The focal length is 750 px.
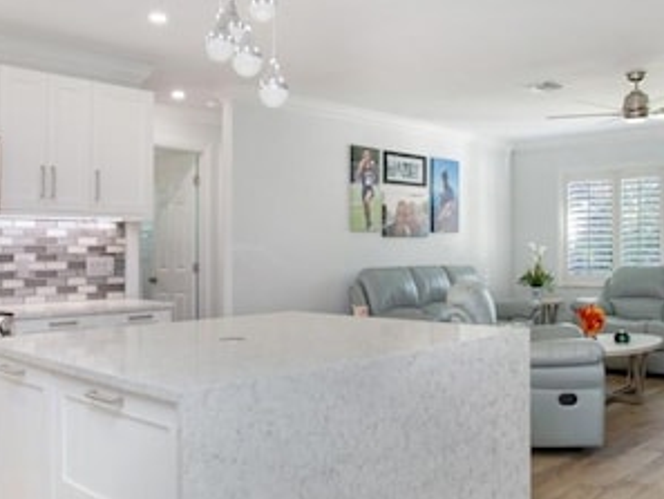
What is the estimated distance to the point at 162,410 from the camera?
1729mm

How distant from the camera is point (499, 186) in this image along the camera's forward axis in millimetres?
8708

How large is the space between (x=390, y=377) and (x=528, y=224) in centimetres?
690

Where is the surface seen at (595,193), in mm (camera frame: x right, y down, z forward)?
(2829, -604, 8159)

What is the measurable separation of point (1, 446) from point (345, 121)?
16.0 feet

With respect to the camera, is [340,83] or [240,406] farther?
[340,83]

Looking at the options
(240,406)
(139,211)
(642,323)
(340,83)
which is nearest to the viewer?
(240,406)

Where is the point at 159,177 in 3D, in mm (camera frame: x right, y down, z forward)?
(-1622, -673, 6992)

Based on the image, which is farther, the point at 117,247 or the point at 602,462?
the point at 117,247

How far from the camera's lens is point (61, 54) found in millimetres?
4515

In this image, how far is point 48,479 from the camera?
218 centimetres

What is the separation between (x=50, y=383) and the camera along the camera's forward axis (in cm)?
216

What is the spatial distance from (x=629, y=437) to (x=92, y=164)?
360 cm

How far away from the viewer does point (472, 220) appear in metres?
8.31

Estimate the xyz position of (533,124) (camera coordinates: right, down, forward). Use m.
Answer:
(1.99, -1.24, 7.50)

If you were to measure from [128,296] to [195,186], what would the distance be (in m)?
2.13

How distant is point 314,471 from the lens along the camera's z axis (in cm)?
194

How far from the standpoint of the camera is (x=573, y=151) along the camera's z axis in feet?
27.4

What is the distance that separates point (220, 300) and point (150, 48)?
2661 mm

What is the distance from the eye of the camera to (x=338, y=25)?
4.13 m

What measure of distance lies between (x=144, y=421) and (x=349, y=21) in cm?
285

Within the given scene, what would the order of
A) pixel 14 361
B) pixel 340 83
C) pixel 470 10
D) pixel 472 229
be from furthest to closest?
pixel 472 229 > pixel 340 83 > pixel 470 10 > pixel 14 361

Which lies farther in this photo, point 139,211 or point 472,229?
point 472,229
